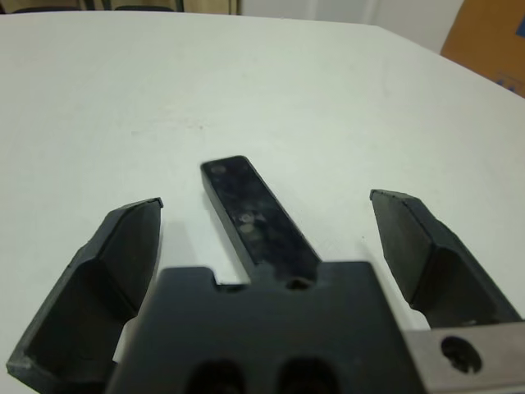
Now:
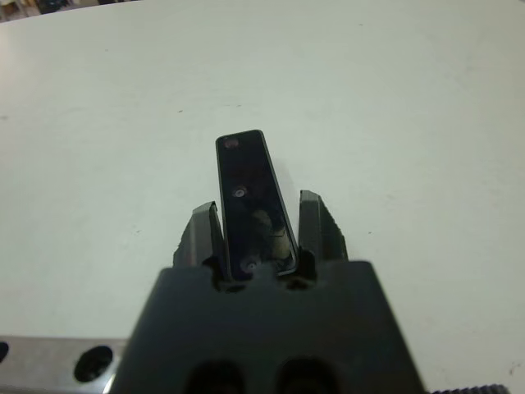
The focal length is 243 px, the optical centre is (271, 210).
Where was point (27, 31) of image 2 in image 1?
out of view
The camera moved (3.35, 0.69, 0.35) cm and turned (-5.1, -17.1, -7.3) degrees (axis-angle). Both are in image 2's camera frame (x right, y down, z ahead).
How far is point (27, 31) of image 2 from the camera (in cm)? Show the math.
In image 1: out of view, so can't triangulate
Depth by eye ~ 31.6 cm
